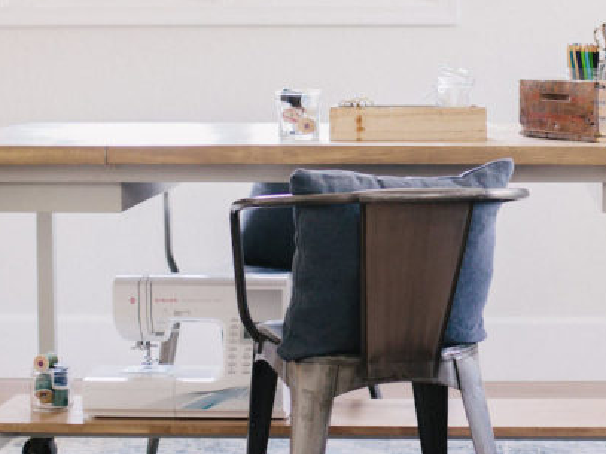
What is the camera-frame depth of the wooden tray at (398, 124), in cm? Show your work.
Edges: (328, 124), (487, 124)
Physical size across the view: about 32.1 cm
Size in the image = 487 - 328 = 159 px
Focal length: about 1310 px
Distance = focal length * physical size / size in the image = 1310 * 32.1 / 159 = 264.5 cm
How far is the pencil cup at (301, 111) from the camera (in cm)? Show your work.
Edges: (297, 90), (297, 141)
Physical size across the view: about 10.4 cm
Size in the image = 141 - 90 = 51 px
Distance = focal length * physical size / size in the image = 1310 * 10.4 / 51 = 267.1 cm
